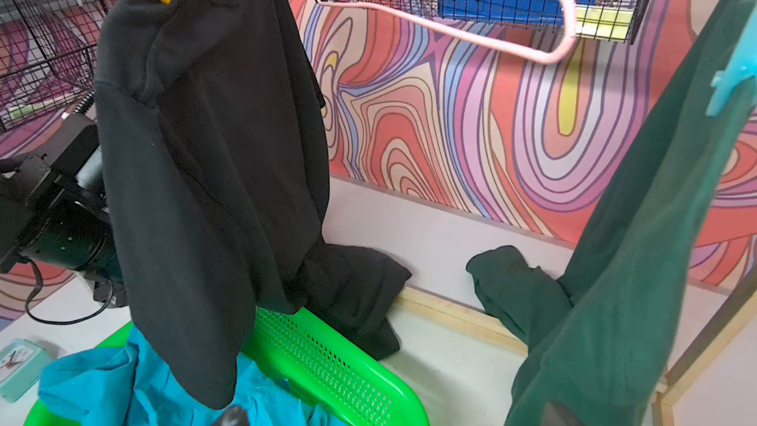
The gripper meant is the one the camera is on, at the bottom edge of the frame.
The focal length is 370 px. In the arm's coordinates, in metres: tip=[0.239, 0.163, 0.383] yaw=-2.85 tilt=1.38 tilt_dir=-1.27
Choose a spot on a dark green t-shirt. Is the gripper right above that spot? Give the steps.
Dark green t-shirt: at (623, 309)
Spot straight below the gripper: below the image
Error right in the image: about 0.086 m
Error up in the image: about 0.049 m
Image right, in the arm's axes = (cos(yaw), sin(yaw)) = (cos(-2.85), sin(-2.85)) = (-0.958, -0.287)
Image up, in the arm's axes = (-sin(yaw), cos(yaw)) = (0.287, -0.958)
Move = error right * image right + error up * image up = 0.086 * (-0.958, -0.287) + 0.049 * (0.287, -0.958) = (-0.068, -0.072) m
New position = tip + move = (0.239, 0.163) + (-0.068, -0.072) = (0.171, 0.091) m
Length of the move = sqrt((-0.068)^2 + (-0.072)^2) = 0.099 m
Lined up (within 0.02 m)? 0.099 >= 0.02, so no
